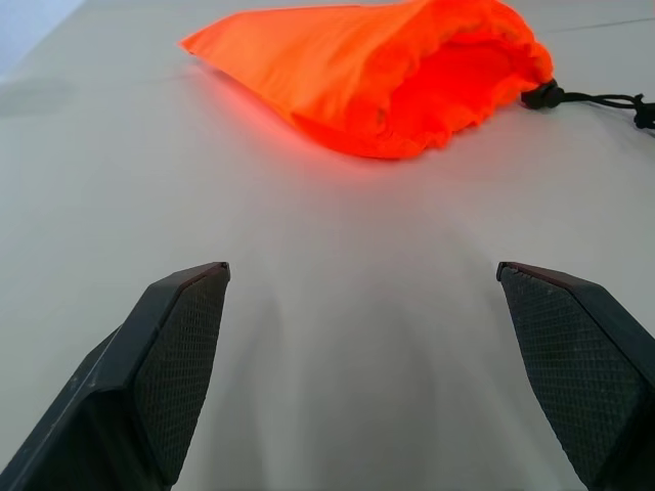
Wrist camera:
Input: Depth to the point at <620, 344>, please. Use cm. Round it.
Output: 6
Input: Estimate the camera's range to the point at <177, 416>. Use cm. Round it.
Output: 7
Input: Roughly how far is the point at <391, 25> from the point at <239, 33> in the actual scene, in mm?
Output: 116
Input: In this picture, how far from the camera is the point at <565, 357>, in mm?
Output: 74
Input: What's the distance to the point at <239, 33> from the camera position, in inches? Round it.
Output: 10
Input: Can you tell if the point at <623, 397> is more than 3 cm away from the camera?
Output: Yep
